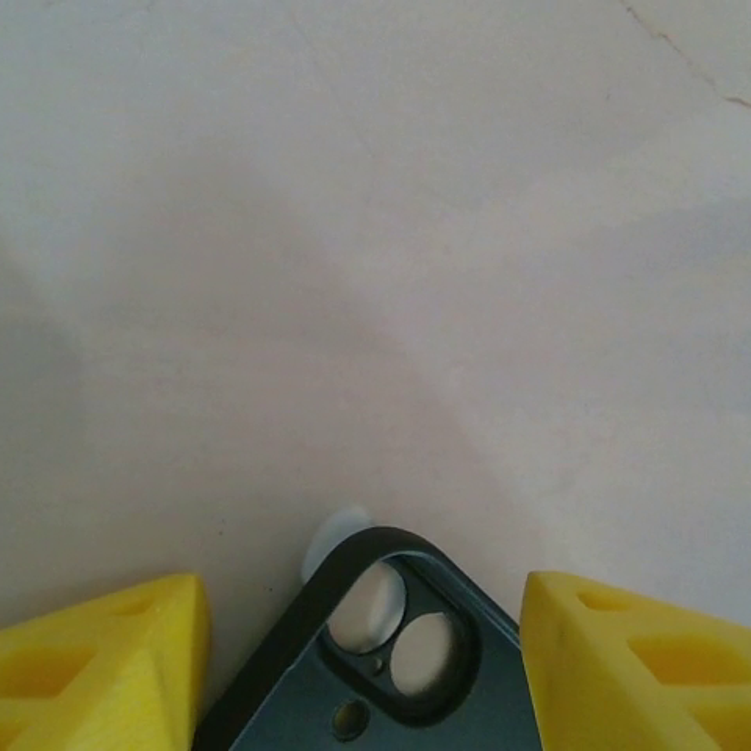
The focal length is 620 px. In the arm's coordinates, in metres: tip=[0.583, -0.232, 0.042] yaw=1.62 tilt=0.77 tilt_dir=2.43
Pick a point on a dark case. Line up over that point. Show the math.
Dark case: at (385, 673)
Going straight down, the gripper lands at: (338, 592)
Gap right in the image ≈ 0.014 m
Gap up in the image ≈ -0.019 m
Image right, in the arm's axes = (cos(yaw), sin(yaw)) = (cos(1.62), sin(1.62)) = (-0.049, 0.999)
Image up, in the arm's axes = (-sin(yaw), cos(yaw)) = (-0.999, -0.049)
Move = gap right * image right + gap up * image up = 0.014 * (-0.049, 0.999) + (-0.019) * (-0.999, -0.049) = (0.018, 0.015) m
Target = tip + move = (0.583, -0.232) + (0.018, 0.015) = (0.601, -0.217) m
Length of the move = sqrt(0.018^2 + 0.015^2) = 0.023 m
Lined up already (within 0.02 m)? 0.023 >= 0.02, so no
